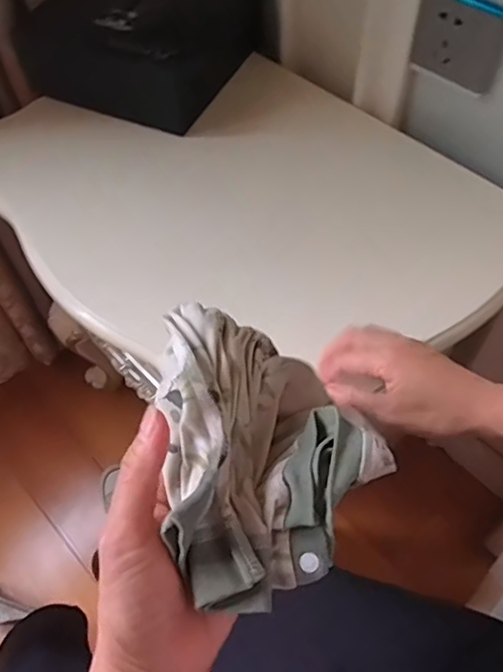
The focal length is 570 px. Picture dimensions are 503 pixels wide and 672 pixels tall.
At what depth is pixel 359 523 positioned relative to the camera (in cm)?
101.6

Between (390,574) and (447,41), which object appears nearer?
(447,41)

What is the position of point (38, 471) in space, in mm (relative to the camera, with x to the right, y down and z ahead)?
(-405, 258, 1088)

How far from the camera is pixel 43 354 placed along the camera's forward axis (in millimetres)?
1125

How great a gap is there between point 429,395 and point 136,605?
0.782 feet

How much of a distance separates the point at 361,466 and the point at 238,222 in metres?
0.474

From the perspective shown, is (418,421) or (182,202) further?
(182,202)

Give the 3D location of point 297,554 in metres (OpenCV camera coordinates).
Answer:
(0.021, 0.099, 0.259)

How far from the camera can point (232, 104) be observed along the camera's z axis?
0.729 meters

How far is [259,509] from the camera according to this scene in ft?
0.867

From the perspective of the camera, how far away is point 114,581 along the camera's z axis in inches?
9.16

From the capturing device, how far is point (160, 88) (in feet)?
1.991

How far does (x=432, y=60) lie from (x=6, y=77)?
1.773 feet

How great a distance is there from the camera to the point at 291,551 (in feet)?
0.852

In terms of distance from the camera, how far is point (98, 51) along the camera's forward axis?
0.608m

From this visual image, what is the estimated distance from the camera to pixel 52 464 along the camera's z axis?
1.095m

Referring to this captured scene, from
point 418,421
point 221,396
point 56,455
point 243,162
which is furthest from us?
point 56,455

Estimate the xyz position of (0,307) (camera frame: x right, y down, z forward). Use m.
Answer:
(-0.445, -0.050, 1.005)

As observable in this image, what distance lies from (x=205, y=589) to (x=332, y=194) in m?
0.510

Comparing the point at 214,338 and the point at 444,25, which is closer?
the point at 214,338

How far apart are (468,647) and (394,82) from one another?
1.788ft

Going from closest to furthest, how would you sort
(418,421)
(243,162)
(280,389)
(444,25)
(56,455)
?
(280,389)
(418,421)
(444,25)
(243,162)
(56,455)

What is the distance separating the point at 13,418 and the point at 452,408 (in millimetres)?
956
